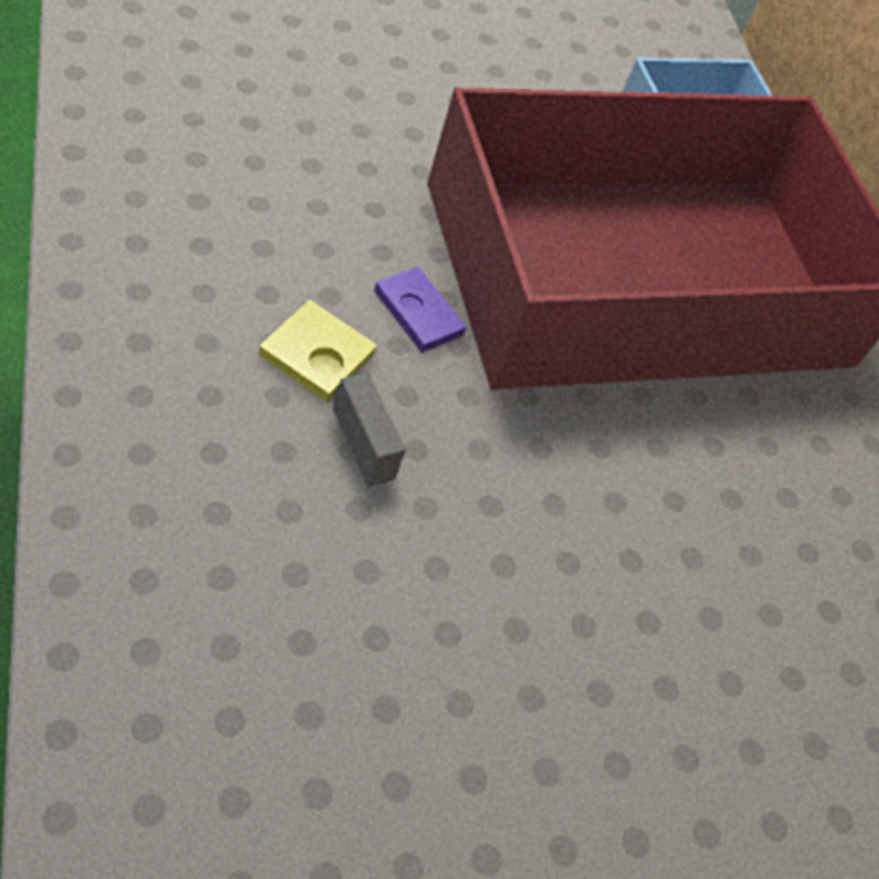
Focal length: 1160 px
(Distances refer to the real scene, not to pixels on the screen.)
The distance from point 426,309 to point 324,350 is 0.092 metres.
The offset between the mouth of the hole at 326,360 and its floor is 0.010 metres.
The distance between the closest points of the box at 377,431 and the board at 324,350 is 0.007 metres.
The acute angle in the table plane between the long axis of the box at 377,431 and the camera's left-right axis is 66°.
